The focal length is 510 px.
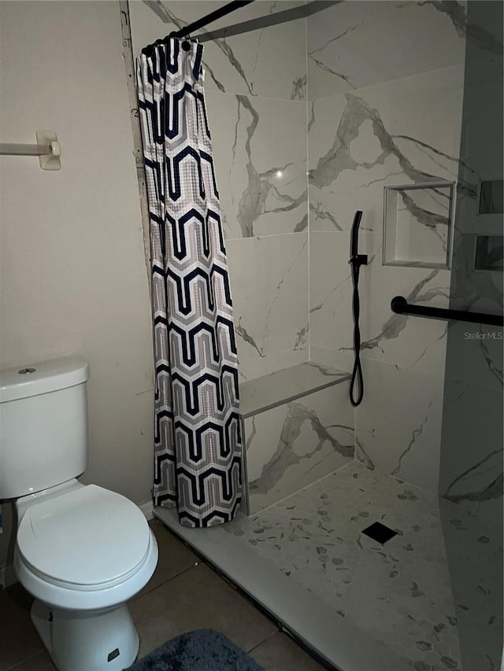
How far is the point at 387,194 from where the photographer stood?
2.21 m

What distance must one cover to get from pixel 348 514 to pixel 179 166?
161 cm

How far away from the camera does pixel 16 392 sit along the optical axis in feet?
5.48

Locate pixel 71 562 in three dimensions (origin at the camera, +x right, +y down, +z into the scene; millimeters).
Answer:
(-508, 639, 1438)

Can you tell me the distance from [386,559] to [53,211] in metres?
1.80

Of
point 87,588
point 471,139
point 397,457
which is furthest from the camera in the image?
point 397,457

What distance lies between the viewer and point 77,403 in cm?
182

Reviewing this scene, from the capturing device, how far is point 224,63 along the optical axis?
7.12 ft

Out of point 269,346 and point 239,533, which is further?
point 269,346

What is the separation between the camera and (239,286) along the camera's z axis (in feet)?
7.86

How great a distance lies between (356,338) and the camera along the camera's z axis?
8.10ft

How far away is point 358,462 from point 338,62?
1.92 m

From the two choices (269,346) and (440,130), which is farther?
(269,346)

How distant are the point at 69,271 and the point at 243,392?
97cm

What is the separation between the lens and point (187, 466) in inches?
83.0

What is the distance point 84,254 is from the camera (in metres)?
1.93

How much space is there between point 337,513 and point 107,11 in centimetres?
220

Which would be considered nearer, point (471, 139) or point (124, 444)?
point (471, 139)

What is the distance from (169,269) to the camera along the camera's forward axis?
198 cm

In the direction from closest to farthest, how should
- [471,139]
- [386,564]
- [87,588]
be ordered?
[87,588]
[471,139]
[386,564]

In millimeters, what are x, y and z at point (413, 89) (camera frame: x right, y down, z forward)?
(639, -973, 2020)

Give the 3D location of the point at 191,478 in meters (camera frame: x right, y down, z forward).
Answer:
(-0.25, 0.59, 2.11)

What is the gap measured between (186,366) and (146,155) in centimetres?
83
